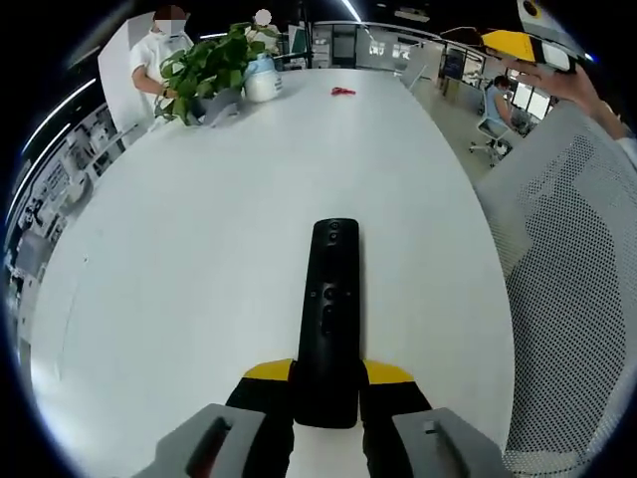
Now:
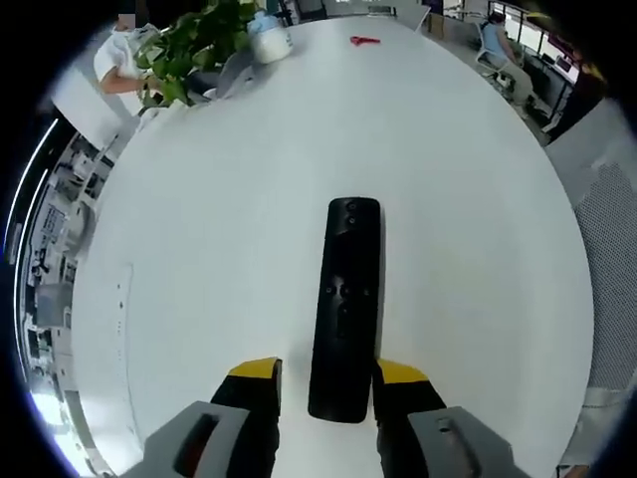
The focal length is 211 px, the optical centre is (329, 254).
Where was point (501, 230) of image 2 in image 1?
hidden
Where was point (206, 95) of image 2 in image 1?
[200, 119]
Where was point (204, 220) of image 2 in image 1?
[151, 213]
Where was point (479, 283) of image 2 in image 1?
[299, 291]
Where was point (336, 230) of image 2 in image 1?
moved
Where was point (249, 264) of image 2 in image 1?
[159, 244]
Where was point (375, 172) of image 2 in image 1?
[256, 196]
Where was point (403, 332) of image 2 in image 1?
[217, 311]
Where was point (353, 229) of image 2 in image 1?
moved
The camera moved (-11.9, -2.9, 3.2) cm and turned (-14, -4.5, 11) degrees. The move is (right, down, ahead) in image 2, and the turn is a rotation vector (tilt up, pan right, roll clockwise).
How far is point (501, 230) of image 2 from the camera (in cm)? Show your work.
In image 1: hidden, so can't triangulate
Depth by eye ≈ 13.3 cm
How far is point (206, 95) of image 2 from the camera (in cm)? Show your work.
In image 1: (200, 119)
Lens distortion: too large to triangulate
Depth by eye ≈ 27.6 cm
